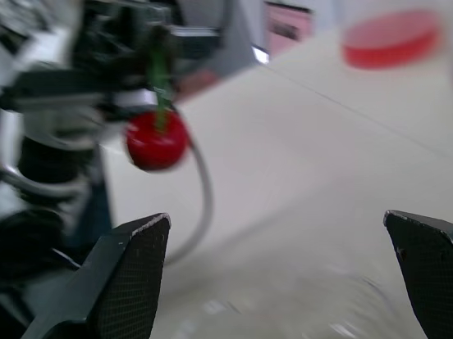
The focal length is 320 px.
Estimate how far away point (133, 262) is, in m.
0.071
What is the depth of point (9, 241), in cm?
29.3
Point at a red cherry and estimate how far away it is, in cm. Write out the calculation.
Pixel: (155, 149)
Opposite edges: (126, 144), (188, 137)
Span in the image = sqrt((188 - 126)^2 + (144 - 137)^2) = 62 px
Actual span ≈ 2.7 cm
Depth = focal length * actual span / span in the image = 320 * 2.7 / 62 = 13.9 cm
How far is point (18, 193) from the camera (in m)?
0.289
